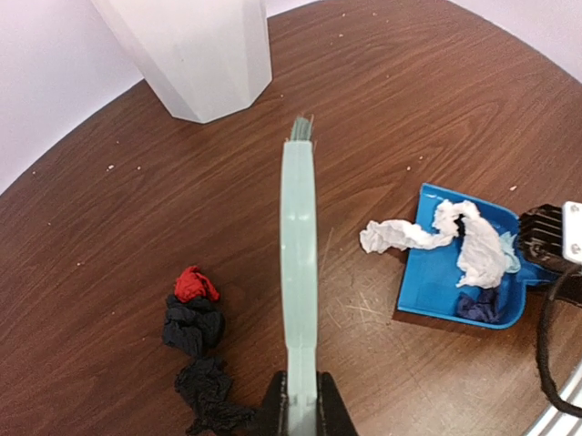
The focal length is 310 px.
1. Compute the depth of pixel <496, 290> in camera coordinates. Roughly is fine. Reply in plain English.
Maybe 22cm.
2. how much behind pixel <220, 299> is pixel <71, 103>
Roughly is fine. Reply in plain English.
16cm more distance.
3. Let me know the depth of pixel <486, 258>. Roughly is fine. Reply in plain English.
Roughly 22cm from the viewpoint.
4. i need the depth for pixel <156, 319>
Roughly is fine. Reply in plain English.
Maybe 27cm.
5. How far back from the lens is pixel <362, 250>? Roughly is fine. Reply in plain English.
It's roughly 27cm from the lens.
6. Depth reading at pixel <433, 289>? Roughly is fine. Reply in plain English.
Pixel <433, 289> sits about 24cm away.
